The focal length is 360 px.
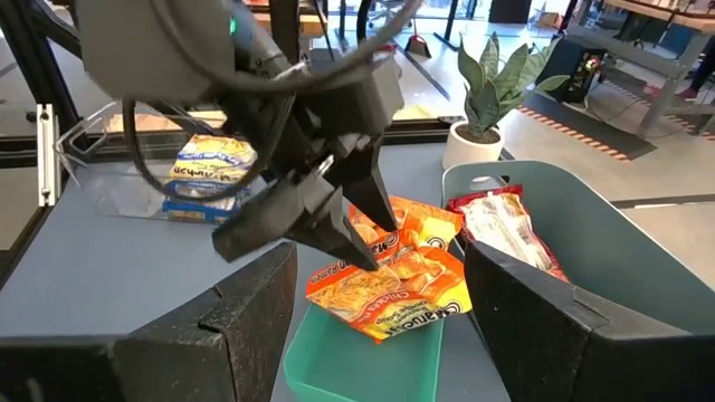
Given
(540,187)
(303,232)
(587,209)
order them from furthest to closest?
(540,187), (587,209), (303,232)

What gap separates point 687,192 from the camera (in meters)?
2.342

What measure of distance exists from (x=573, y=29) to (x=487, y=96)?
3.673 meters

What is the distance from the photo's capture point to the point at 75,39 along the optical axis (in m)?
0.502

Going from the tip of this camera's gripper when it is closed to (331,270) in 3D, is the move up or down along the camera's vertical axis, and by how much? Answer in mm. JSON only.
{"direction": "down", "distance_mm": 48}

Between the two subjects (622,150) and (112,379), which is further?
(622,150)

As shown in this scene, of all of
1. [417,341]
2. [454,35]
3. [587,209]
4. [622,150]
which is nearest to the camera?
[417,341]

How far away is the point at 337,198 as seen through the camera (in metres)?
0.231

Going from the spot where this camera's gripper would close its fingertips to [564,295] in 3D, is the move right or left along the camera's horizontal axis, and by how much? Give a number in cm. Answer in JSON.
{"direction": "right", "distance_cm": 3.1}

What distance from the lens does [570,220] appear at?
1.544ft

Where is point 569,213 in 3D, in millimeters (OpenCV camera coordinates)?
(281, 20, 472)

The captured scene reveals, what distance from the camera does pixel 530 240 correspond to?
0.470 metres

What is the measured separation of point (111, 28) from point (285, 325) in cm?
13.7

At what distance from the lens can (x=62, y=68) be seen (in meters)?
0.560

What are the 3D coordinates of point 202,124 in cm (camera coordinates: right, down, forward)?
(-25.7, -12.5, 61.4)

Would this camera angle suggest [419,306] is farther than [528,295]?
Yes

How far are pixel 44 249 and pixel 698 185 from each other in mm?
3339

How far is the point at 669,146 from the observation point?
112.97 inches

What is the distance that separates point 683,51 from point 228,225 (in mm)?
3799

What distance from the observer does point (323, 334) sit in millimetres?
393

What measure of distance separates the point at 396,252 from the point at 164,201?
0.350 m

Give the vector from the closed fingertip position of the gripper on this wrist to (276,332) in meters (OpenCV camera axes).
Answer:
(-0.029, 0.013, -0.024)

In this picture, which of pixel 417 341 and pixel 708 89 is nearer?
pixel 417 341

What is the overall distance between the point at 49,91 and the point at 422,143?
62.8 centimetres

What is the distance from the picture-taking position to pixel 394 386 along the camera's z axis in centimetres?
35.5

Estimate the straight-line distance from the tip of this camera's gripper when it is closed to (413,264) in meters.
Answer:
0.203

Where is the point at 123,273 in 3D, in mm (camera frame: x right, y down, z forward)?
(-279, 90, 436)
